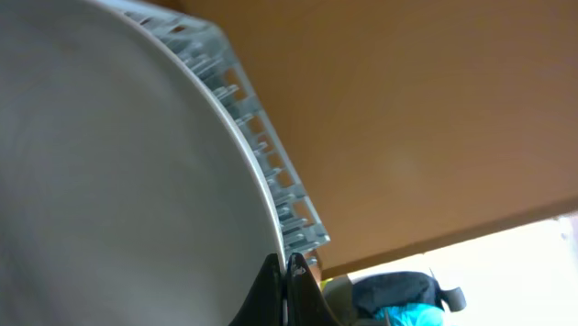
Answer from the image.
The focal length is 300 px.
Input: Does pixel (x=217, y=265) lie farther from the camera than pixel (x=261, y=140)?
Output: No
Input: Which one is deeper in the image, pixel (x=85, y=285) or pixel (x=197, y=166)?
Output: Pixel (x=85, y=285)
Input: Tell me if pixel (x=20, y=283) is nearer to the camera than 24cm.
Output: Yes
